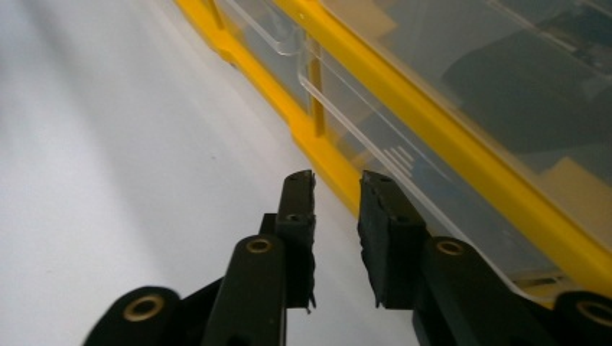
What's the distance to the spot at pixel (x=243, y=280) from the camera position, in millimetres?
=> 60 millimetres
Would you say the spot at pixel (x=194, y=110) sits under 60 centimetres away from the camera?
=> Yes
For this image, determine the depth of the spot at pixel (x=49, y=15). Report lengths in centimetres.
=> 30.6 centimetres
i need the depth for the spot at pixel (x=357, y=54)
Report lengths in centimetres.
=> 10.1 centimetres
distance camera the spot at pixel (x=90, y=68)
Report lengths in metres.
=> 0.273 metres
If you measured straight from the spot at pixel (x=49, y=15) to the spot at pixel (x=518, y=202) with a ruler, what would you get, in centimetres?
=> 41.4 centimetres
